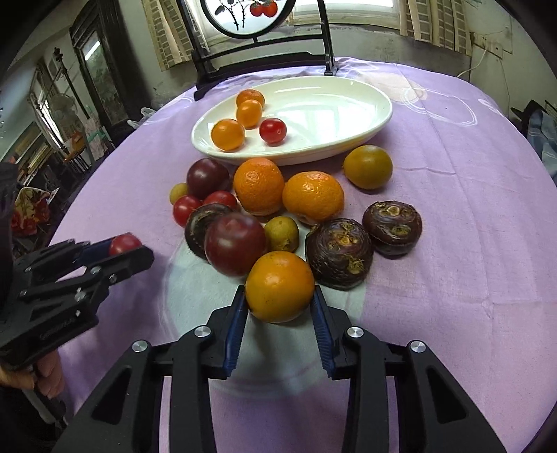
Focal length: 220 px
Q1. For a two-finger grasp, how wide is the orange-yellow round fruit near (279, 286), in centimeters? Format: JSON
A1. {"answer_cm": 3.3}

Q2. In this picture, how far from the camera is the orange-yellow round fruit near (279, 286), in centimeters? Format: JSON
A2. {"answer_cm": 9.7}

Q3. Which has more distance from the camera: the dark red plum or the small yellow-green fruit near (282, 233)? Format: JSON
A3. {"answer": "small yellow-green fruit"}

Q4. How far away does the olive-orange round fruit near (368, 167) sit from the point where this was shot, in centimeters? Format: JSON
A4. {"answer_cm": 15.0}

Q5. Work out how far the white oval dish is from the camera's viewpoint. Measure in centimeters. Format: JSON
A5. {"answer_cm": 24.7}

